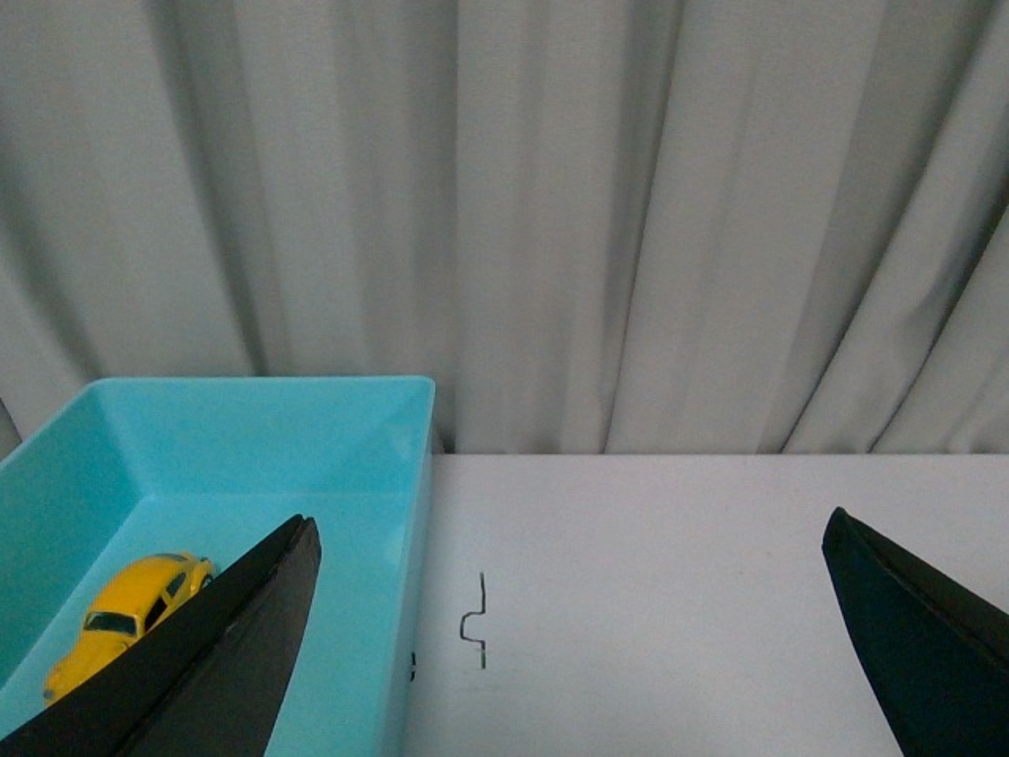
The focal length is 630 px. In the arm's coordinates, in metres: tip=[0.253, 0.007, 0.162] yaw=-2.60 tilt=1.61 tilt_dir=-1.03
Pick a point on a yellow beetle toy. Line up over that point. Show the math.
Yellow beetle toy: at (131, 606)
Where the gripper would land: below the image
Error right in the image ≈ -0.211 m
Error up in the image ≈ 0.171 m
Image right, in the arm's axes = (cos(yaw), sin(yaw)) = (cos(-2.60), sin(-2.60)) = (-0.857, -0.516)
Image up, in the arm's axes = (-sin(yaw), cos(yaw)) = (0.516, -0.857)
Move = error right × image right + error up × image up = -0.211 × (-0.857, -0.516) + 0.171 × (0.516, -0.857) = (0.269, -0.038) m
Goal = tip + move = (0.253, 0.007) + (0.269, -0.038) = (0.522, -0.031) m
Length of the move = √(0.269² + (-0.038)²) = 0.272 m
Lined up before the move (within 0.02 m)? 0.272 ≥ 0.02, so no
